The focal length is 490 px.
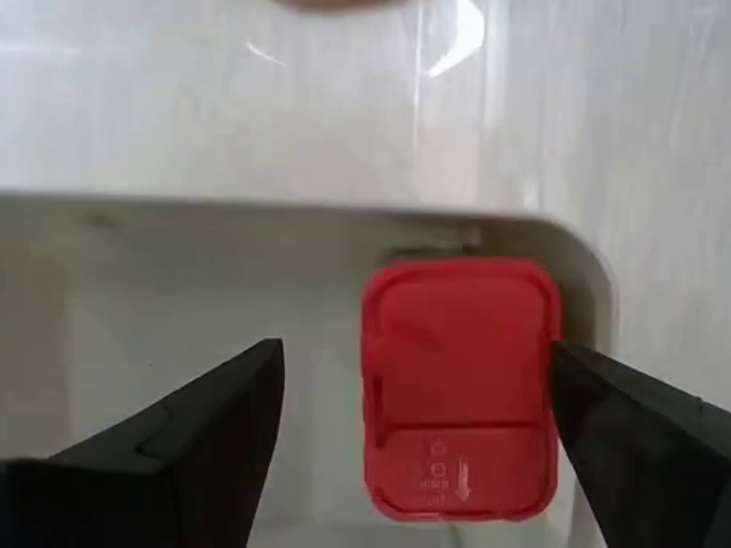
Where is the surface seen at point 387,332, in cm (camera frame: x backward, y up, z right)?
(-10.9, -1.3, 0.5)

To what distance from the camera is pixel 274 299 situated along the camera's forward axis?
207 millimetres

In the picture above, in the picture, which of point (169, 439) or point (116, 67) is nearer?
point (169, 439)

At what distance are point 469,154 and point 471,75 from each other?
31 mm

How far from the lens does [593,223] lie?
19.8cm

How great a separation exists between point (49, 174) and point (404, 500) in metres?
0.19

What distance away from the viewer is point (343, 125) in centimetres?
19.9

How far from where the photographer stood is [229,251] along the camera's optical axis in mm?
206

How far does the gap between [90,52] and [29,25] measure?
0.03 m

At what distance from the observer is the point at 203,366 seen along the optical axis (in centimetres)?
21.1

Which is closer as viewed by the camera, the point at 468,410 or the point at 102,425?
the point at 468,410

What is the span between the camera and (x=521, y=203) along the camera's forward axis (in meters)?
0.20

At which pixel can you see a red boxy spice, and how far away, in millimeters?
(460, 387), 109 millimeters

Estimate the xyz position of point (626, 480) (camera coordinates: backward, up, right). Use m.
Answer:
(-0.076, -0.033, 0.041)

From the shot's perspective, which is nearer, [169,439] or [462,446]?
[169,439]

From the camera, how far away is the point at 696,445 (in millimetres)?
62

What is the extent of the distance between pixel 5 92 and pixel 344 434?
201 mm

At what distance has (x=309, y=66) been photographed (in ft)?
0.65
